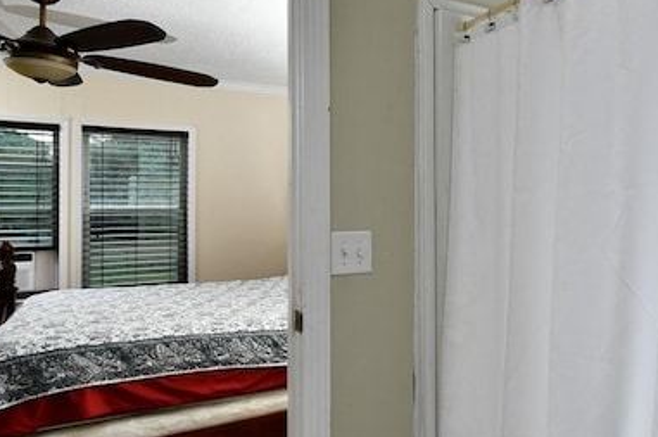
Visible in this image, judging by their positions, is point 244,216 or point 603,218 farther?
point 244,216

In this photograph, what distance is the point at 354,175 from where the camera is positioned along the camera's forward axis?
1.54 metres

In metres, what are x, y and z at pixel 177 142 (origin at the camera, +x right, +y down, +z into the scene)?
(-1.31, -0.65, 5.14)

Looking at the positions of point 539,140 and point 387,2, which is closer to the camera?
point 539,140

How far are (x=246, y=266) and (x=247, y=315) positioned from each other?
224cm

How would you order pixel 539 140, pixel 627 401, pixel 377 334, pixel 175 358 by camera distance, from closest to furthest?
1. pixel 627 401
2. pixel 539 140
3. pixel 377 334
4. pixel 175 358

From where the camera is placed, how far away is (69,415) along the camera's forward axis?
240 cm

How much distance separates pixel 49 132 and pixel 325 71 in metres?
3.96

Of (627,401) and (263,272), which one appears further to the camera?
(263,272)

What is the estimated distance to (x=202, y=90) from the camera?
5.20 meters

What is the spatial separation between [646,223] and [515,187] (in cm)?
37

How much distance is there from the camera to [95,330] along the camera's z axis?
2.69m

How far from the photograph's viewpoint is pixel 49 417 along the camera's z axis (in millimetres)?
2367

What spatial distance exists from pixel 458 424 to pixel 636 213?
0.82 metres

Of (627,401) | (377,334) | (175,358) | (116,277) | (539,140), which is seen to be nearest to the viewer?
(627,401)

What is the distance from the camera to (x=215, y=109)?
17.2 feet

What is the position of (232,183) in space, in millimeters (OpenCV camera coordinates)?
(-868, -304, 5289)

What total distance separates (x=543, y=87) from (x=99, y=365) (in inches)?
84.4

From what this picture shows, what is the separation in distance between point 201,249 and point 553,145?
13.9 feet

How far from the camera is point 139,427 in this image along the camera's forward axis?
8.13 ft

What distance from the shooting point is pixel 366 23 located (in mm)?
1576

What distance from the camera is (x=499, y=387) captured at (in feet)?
4.68

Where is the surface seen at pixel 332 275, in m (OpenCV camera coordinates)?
(0.01, 0.16, 1.49)
